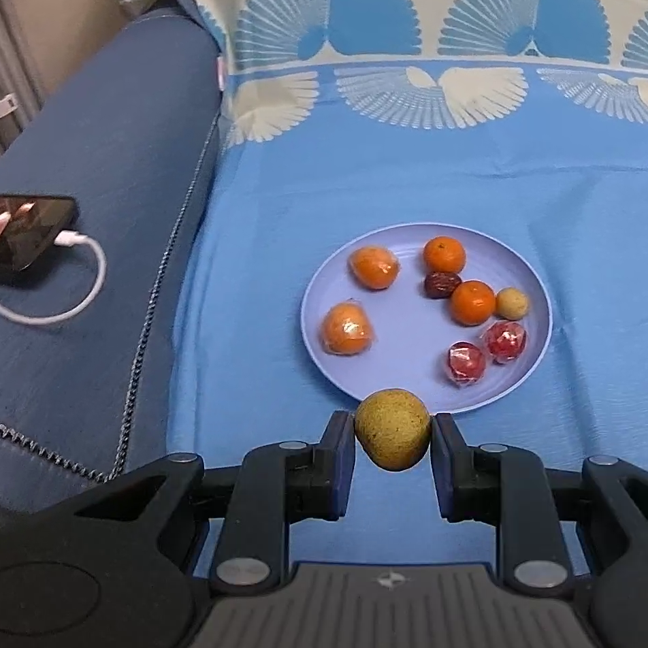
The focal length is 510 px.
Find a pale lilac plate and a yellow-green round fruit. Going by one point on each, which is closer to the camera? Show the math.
Pale lilac plate: at (415, 330), depth ≈ 40.9 cm
Yellow-green round fruit: at (393, 419), depth ≈ 13.2 cm
Depths: 13.2 < 40.9
Closer to the camera: yellow-green round fruit
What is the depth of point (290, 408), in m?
0.366
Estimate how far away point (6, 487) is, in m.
0.198
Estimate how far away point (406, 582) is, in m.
0.059
